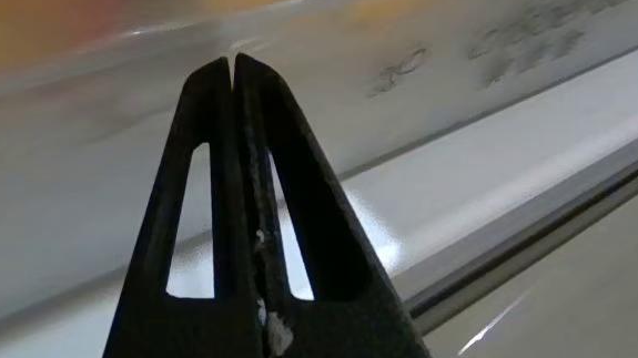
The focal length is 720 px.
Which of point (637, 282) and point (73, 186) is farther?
point (637, 282)

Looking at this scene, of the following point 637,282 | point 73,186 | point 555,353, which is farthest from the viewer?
point 637,282

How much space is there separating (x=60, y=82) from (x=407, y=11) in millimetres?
111

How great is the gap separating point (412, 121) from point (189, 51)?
0.390ft

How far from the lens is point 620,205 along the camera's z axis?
33.4cm

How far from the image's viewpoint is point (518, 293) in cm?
28.6

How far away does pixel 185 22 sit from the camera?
159mm

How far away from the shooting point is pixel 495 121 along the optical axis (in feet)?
1.013

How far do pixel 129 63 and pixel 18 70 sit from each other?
0.026m

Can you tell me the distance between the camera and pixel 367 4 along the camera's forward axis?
0.202m

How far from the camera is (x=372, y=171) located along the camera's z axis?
268 millimetres

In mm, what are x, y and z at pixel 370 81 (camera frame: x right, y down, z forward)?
(15, -31, 228)

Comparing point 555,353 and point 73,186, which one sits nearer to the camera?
point 73,186

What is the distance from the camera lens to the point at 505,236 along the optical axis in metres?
0.296

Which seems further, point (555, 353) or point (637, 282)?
point (637, 282)

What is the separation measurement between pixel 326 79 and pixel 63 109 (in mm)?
84

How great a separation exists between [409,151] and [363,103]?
52 mm

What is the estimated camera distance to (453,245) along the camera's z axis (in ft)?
0.919

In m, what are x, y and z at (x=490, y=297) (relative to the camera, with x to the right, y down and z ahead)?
(0.059, 0.042, 0.280)

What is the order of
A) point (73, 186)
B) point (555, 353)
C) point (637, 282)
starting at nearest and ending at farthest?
point (73, 186) < point (555, 353) < point (637, 282)

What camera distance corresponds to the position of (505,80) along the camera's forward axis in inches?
11.59

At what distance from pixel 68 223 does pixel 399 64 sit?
11.6cm

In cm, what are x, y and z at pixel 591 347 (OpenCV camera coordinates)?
(9.3, 5.8, 28.2)
